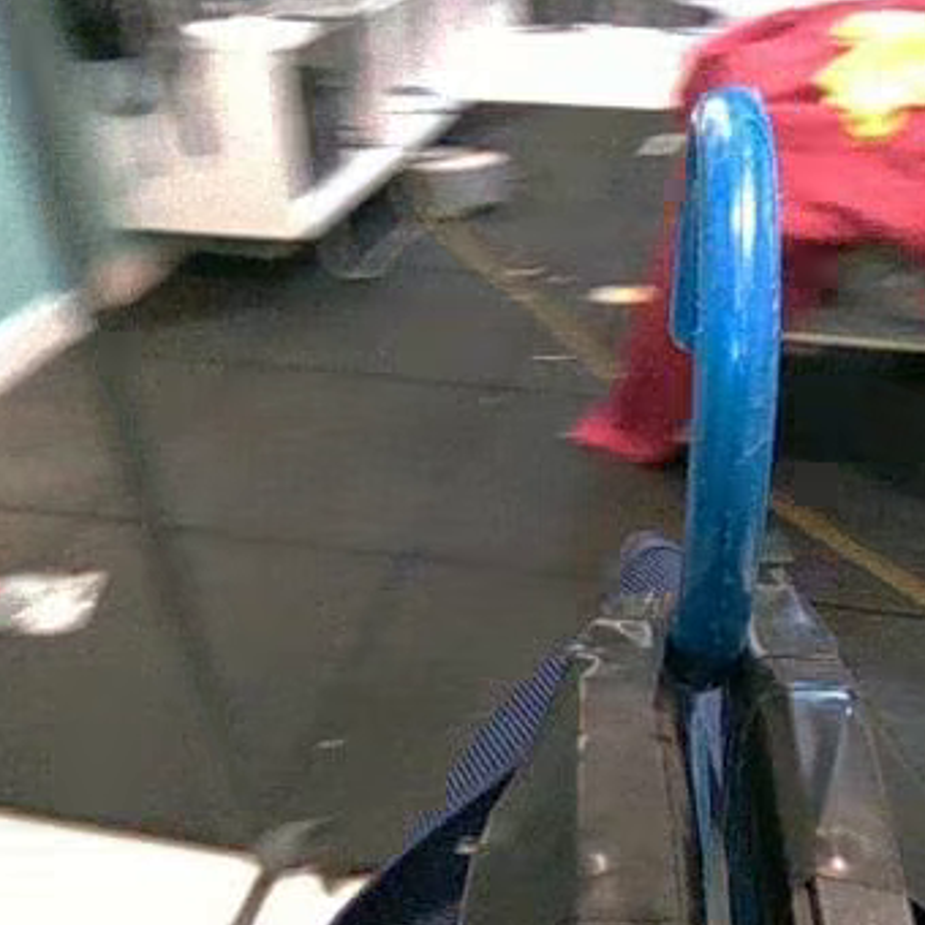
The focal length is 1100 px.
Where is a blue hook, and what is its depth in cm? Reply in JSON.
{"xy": [725, 316], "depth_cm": 7.5}
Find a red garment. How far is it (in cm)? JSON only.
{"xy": [923, 191], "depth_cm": 124.6}
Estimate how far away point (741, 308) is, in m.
0.075
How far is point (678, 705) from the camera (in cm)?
8.2
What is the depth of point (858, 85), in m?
1.323
